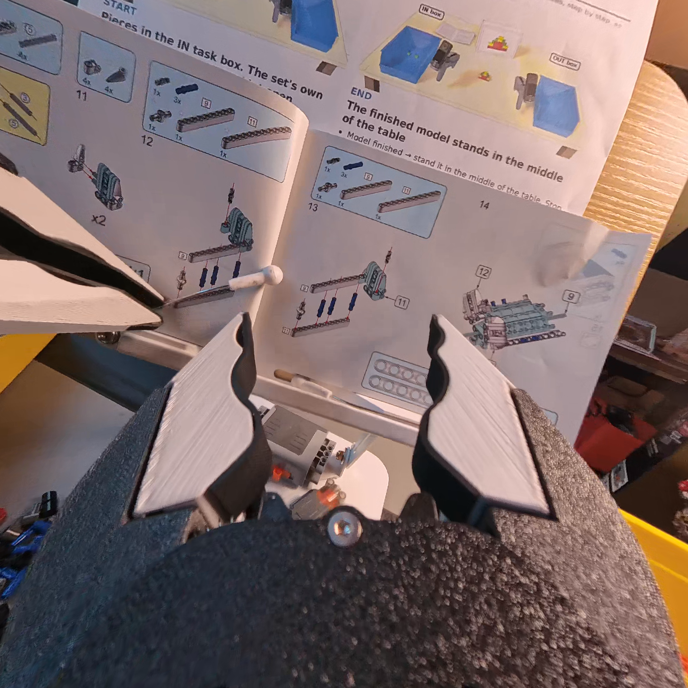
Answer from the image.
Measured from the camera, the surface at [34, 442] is 248 millimeters away.
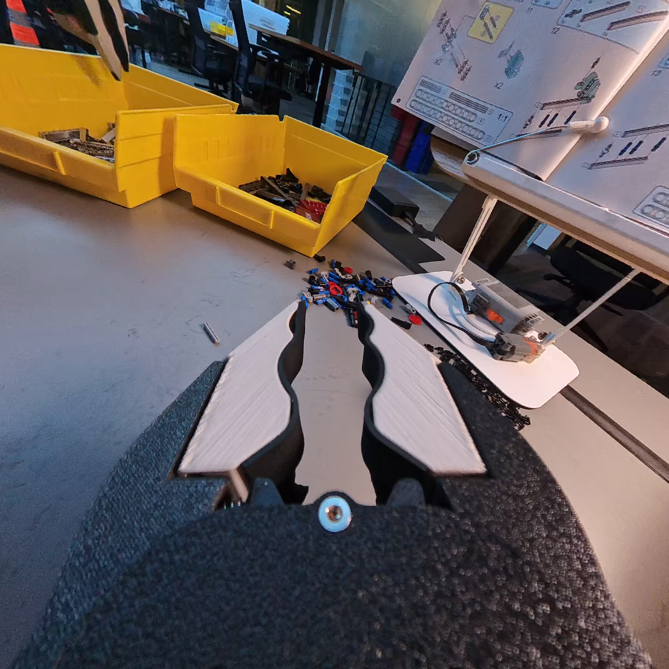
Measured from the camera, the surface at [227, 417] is 75 millimeters away.
